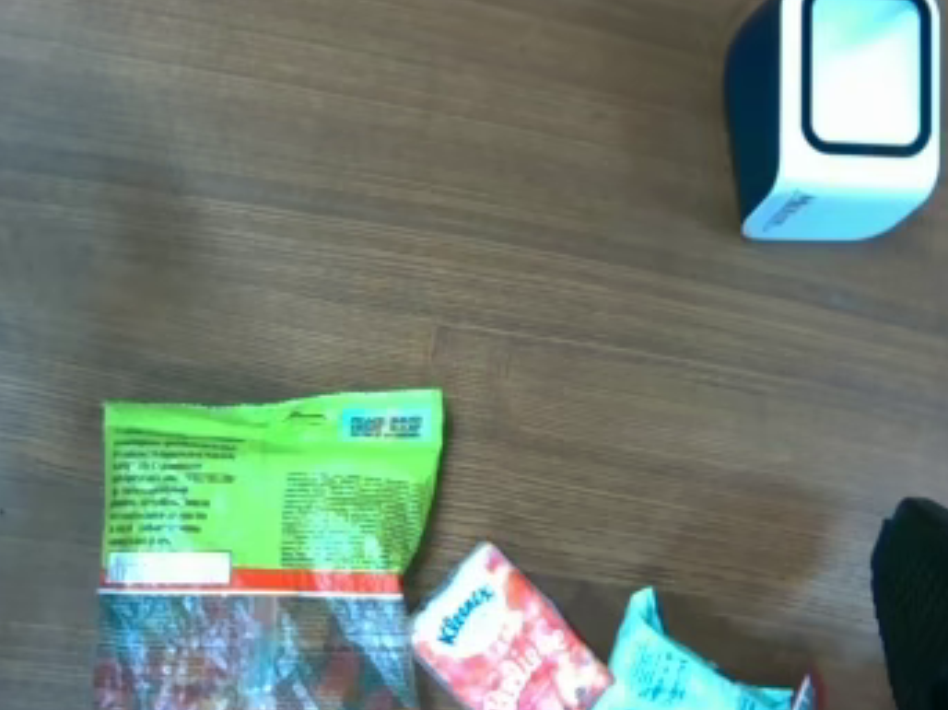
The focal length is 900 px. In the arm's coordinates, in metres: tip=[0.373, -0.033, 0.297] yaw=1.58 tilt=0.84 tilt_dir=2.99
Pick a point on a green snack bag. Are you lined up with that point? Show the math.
Green snack bag: pixel (269, 495)
Spot straight below the gripper: (295, 571)
Offset right in the image ≈ -0.013 m
Offset up in the image ≈ 0.029 m
Image right, in the arm's axes = (cos(yaw), sin(yaw)) = (cos(1.58), sin(1.58)) = (-0.009, 1.000)
Image up, in the arm's axes = (-sin(yaw), cos(yaw)) = (-1.000, -0.009)
Move = offset right × image right + offset up × image up = -0.013 × (-0.009, 1.000) + 0.029 × (-1.000, -0.009) = (-0.029, -0.013) m
New position = tip + move = (0.373, -0.033) + (-0.029, -0.013) = (0.344, -0.046) m
Length of the move = √((-0.029)² + (-0.013)²) = 0.032 m
Lined up (within 0.02 m)? 0.032 ≥ 0.02, so no
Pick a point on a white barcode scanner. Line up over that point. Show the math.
White barcode scanner: pixel (833, 56)
Spot straight below the gripper: (295, 571)
Offset right in the image ≈ 0.237 m
Offset up in the image ≈ 0.235 m
Image right, in the arm's axes = (cos(yaw), sin(yaw)) = (cos(1.58), sin(1.58)) = (-0.009, 1.000)
Image up, in the arm's axes = (-sin(yaw), cos(yaw)) = (-1.000, -0.009)
Move = offset right × image right + offset up × image up = 0.237 × (-0.009, 1.000) + 0.235 × (-1.000, -0.009) = (-0.237, 0.235) m
New position = tip + move = (0.373, -0.033) + (-0.237, 0.235) = (0.136, 0.202) m
Length of the move = √((-0.237)² + 0.235²) = 0.334 m
Lined up before the move (within 0.02 m)? 0.334 ≥ 0.02, so no
